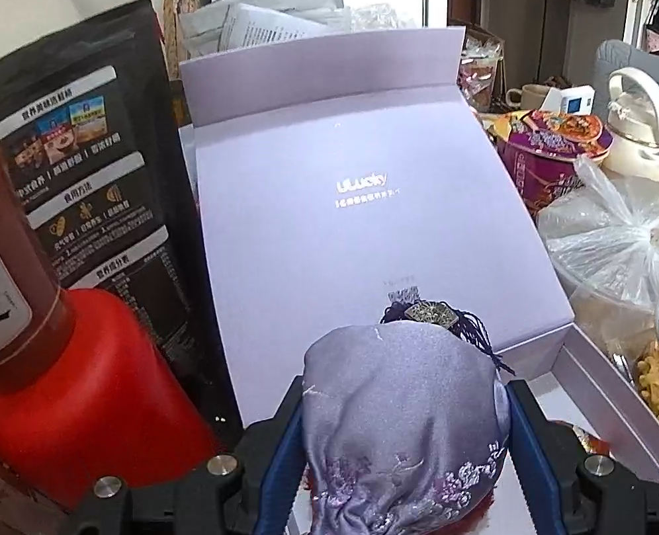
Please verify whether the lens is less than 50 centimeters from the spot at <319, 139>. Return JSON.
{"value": true}

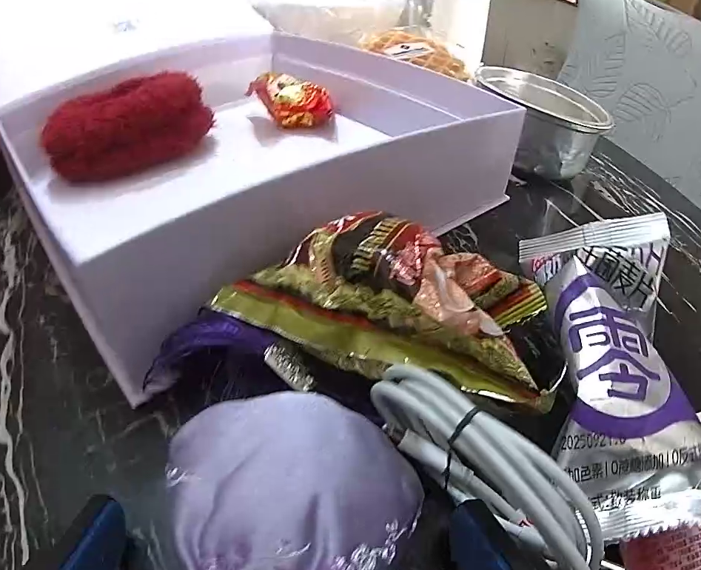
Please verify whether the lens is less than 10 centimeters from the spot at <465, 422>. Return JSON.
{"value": true}

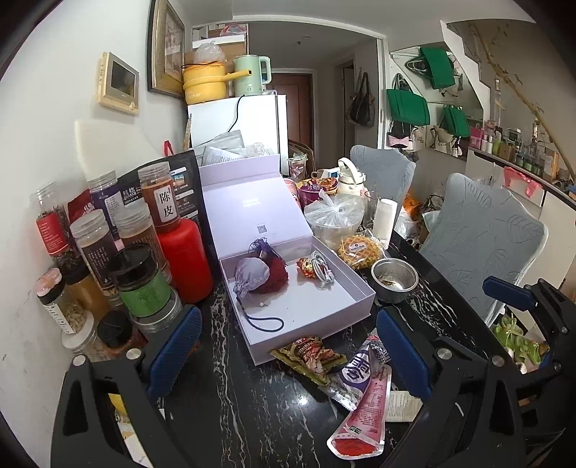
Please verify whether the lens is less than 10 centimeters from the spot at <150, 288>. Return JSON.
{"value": false}

